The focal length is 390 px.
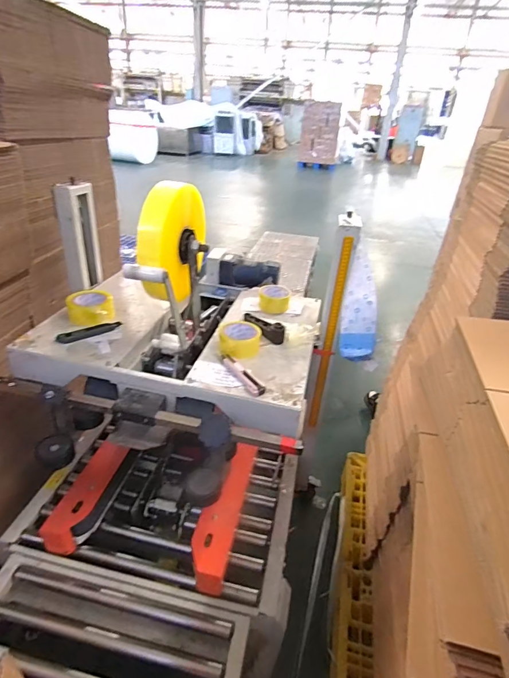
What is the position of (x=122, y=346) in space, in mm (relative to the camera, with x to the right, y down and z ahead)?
(-312, 18, 931)

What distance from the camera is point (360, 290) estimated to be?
3.199 ft

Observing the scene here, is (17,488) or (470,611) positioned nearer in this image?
(470,611)

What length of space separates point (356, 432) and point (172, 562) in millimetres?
1293

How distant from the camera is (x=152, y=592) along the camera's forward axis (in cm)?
92.2

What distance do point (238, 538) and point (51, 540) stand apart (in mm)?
440

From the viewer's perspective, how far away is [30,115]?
40.65 inches

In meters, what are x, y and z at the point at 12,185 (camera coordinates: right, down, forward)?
(-0.586, -0.372, 0.955)

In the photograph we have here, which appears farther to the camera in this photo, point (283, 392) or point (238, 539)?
point (238, 539)

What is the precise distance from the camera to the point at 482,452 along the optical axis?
54.7 cm

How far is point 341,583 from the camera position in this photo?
1.27 m

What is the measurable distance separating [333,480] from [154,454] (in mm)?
1347

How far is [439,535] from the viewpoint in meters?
0.56

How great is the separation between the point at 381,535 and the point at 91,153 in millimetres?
1584

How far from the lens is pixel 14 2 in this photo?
93.6 centimetres

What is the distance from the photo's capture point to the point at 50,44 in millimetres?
1073

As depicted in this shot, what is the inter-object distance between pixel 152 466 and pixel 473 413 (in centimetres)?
92.2

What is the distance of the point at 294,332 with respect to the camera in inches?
38.76

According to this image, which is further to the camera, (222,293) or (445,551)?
(222,293)

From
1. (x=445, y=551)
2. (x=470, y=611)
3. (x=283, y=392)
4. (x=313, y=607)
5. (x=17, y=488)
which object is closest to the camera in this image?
(x=470, y=611)

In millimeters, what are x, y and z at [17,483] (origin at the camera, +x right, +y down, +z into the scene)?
(-695, 423, 1155)

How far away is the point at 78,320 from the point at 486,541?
3.024 ft

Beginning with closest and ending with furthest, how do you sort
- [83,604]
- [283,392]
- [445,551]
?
[445,551], [283,392], [83,604]
